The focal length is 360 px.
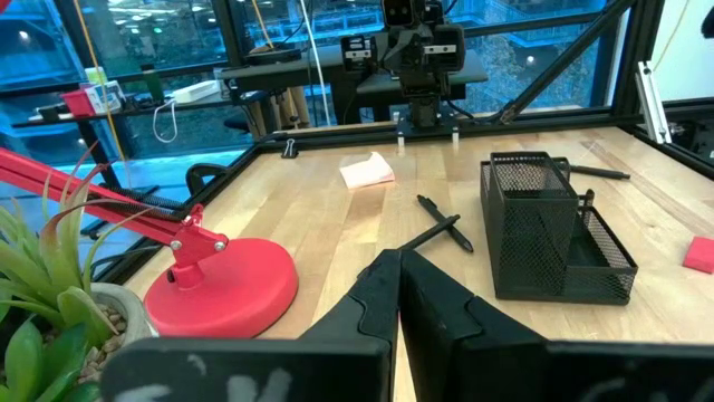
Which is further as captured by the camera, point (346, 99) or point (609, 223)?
point (346, 99)

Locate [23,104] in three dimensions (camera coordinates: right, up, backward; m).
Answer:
(-3.273, 0.968, -3.479)

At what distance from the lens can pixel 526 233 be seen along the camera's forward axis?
287mm

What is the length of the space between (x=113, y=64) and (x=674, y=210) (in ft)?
13.23

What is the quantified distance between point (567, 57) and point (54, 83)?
4492 millimetres

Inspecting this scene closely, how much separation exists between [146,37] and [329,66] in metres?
2.91

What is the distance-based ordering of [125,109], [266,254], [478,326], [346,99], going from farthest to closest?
[125,109] > [346,99] > [266,254] > [478,326]

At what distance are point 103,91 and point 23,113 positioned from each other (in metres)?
2.12

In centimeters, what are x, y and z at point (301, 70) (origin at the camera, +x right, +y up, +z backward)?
(-17.5, 39.6, -107.4)

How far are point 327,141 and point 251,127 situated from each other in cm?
224.9

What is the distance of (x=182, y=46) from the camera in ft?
10.26

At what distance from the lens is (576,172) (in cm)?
53.7

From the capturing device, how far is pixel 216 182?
0.65 meters

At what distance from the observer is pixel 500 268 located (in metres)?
0.31

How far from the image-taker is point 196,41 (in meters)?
3.10

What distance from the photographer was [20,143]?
3629mm

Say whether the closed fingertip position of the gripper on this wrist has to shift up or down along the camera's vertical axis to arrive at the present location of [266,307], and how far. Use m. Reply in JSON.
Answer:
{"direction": "down", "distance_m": 0.071}

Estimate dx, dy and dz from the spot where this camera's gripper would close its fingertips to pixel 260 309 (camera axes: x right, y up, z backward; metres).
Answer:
(-0.096, -0.072, -0.202)

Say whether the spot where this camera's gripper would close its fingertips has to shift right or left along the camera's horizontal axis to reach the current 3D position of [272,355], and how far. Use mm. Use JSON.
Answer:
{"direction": "left", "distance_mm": 19}

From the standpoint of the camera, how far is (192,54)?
314.7 cm

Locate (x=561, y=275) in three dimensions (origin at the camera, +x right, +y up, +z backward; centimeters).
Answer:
(16.7, -5.9, -29.8)

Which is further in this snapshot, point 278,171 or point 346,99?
point 346,99

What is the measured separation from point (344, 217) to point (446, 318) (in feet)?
1.44

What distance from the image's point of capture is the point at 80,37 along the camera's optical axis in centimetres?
328.8

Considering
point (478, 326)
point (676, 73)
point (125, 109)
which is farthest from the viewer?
point (125, 109)

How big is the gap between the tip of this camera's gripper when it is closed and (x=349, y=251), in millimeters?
318
